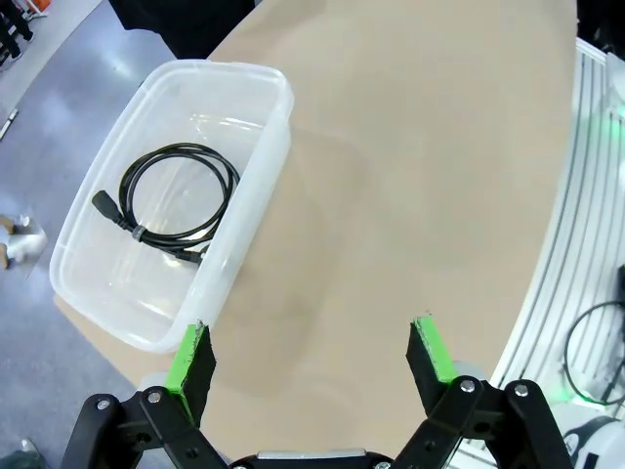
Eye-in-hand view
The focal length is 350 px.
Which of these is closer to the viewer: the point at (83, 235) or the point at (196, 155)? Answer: The point at (83, 235).
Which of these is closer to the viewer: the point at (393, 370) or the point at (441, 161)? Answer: The point at (393, 370).
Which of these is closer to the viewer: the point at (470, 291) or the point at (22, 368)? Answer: The point at (470, 291).
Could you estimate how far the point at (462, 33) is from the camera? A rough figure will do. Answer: 496 mm.
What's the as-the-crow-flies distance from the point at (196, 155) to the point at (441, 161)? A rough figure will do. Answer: 319 mm.
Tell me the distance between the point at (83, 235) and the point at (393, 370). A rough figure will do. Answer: 402 mm.
